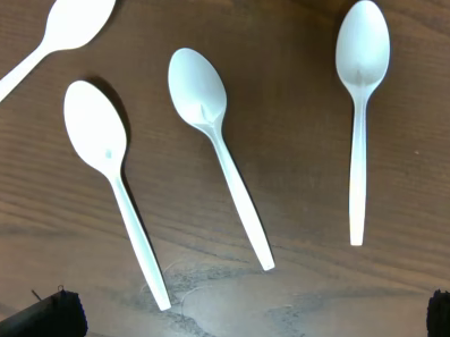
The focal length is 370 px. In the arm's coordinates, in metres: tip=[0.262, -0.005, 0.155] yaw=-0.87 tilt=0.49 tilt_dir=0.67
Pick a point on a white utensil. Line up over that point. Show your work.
White utensil: at (194, 79)
Where the gripper would land: (246, 237)
Gap right in the picture: about -0.038 m
Gap up in the picture: about 0.110 m
Picture right, in the arm's axes = (cos(yaw), sin(yaw)) = (cos(-0.87), sin(-0.87)) = (0.645, -0.764)
Picture up, in the arm's axes = (-sin(yaw), cos(yaw)) = (0.764, 0.645)
Move = gap right * picture right + gap up * picture up = -0.038 * (0.645, -0.764) + 0.110 * (0.764, 0.645) = (0.060, 0.100) m
Goal = tip + move = (0.262, -0.005) + (0.060, 0.100) = (0.322, 0.095) m
Distance to move = sqrt(0.060^2 + 0.100^2) = 0.117 m
Lined up to begin with (within 0.02 m)? 0.117 >= 0.02, so no
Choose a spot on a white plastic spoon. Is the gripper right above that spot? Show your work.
White plastic spoon: at (363, 43)
Where the gripper would land: (246, 237)
Gap right in the picture: about 0.079 m
Gap up in the picture: about 0.135 m
Picture right, in the arm's axes = (cos(yaw), sin(yaw)) = (cos(-0.87), sin(-0.87)) = (0.645, -0.764)
Picture up, in the arm's axes = (-sin(yaw), cos(yaw)) = (0.764, 0.645)
Move = gap right * picture right + gap up * picture up = 0.079 * (0.645, -0.764) + 0.135 * (0.764, 0.645) = (0.154, 0.027) m
Goal = tip + move = (0.262, -0.005) + (0.154, 0.027) = (0.416, 0.022) m
Distance to move = sqrt(0.154^2 + 0.027^2) = 0.156 m
Lined up (within 0.02 m)? 0.156 >= 0.02, so no
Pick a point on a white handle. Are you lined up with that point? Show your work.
White handle: at (138, 237)
Where the gripper would land: (246, 237)
Gap right in the picture: about -0.077 m
Gap up in the picture: about -0.001 m
Picture right, in the arm's axes = (cos(yaw), sin(yaw)) = (cos(-0.87), sin(-0.87)) = (0.645, -0.764)
Picture up, in the arm's axes = (-sin(yaw), cos(yaw)) = (0.764, 0.645)
Move = gap right * picture right + gap up * picture up = -0.077 * (0.645, -0.764) + (-0.001) * (0.764, 0.645) = (-0.050, 0.058) m
Goal = tip + move = (0.262, -0.005) + (-0.050, 0.058) = (0.212, 0.053) m
Distance to move = sqrt((-0.050)^2 + 0.058^2) = 0.077 m
Lined up (within 0.02 m)? 0.077 >= 0.02, so no
